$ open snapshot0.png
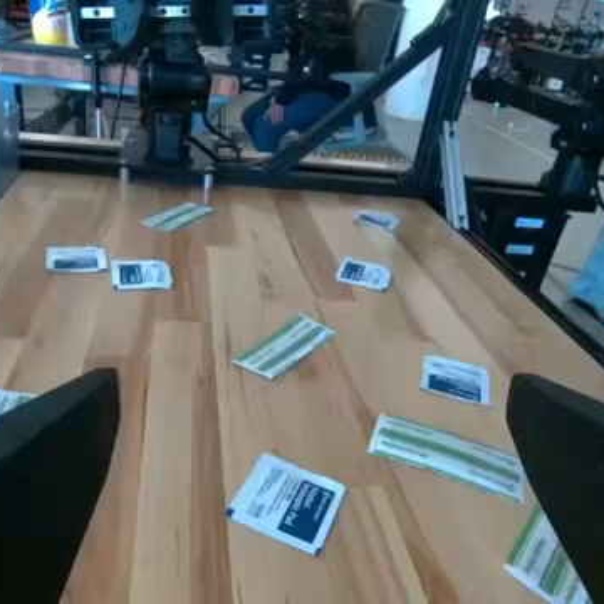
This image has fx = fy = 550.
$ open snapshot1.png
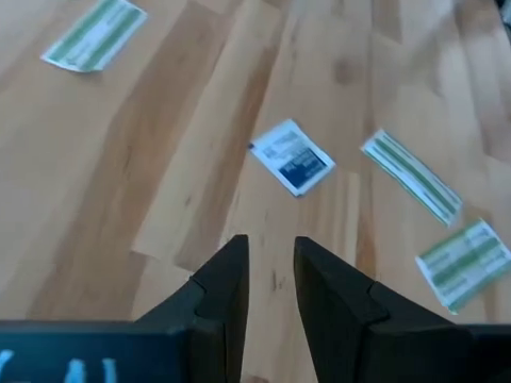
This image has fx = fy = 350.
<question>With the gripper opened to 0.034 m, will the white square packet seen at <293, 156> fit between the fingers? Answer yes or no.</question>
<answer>No.</answer>
